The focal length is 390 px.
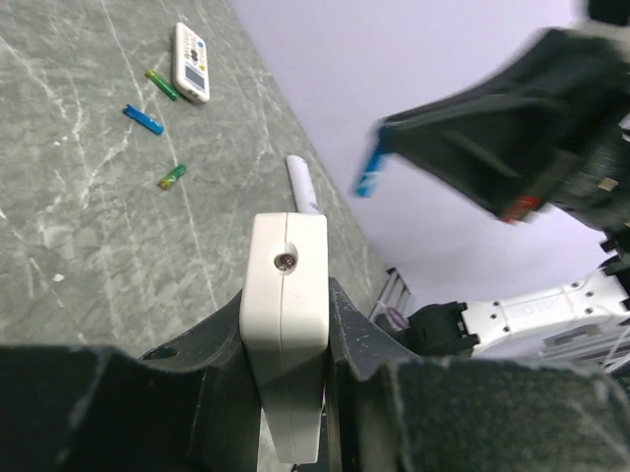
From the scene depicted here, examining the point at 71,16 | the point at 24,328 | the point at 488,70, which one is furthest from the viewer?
the point at 488,70

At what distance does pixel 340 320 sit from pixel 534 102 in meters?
0.171

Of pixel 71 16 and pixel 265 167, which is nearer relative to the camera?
pixel 71 16

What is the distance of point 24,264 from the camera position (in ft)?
0.849

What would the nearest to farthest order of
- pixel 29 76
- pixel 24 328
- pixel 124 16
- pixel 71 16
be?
pixel 24 328
pixel 29 76
pixel 71 16
pixel 124 16

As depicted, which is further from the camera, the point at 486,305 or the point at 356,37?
the point at 356,37

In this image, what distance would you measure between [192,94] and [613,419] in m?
0.527

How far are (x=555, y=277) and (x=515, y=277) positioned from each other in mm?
70

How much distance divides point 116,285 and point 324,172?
1.751 feet

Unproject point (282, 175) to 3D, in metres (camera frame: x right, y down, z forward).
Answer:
(-0.051, -0.102, 0.624)

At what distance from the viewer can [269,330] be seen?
3.26 inches

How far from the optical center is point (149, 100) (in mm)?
437

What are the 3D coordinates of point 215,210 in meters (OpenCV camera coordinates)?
(-0.114, -0.032, 0.447)

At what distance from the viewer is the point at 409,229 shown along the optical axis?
31.93 inches

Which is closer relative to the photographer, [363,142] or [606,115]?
[606,115]

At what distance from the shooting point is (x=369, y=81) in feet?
2.477

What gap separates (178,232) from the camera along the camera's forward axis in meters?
0.386

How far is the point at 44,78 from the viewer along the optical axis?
13.28 inches

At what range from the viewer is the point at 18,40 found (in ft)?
1.090

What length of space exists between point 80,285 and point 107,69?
9.91 inches

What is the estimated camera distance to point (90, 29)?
41.0cm

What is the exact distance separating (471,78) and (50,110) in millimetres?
652

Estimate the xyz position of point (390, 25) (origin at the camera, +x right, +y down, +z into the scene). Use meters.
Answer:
(0.143, -0.400, 0.715)
